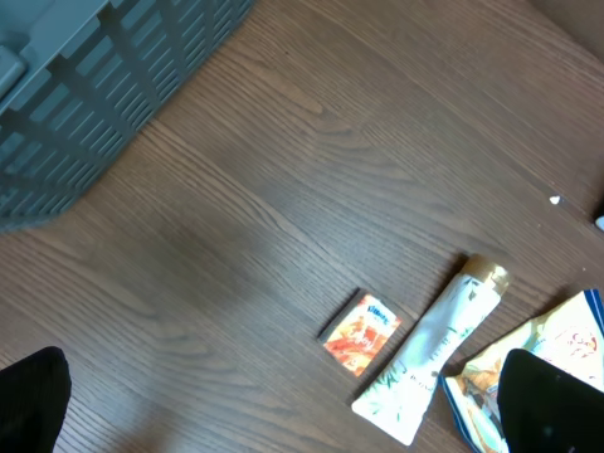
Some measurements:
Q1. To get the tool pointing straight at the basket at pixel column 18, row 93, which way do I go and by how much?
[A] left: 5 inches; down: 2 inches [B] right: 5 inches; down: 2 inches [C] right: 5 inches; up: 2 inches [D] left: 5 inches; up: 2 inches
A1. D

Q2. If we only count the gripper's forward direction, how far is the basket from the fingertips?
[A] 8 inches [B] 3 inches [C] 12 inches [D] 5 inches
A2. D

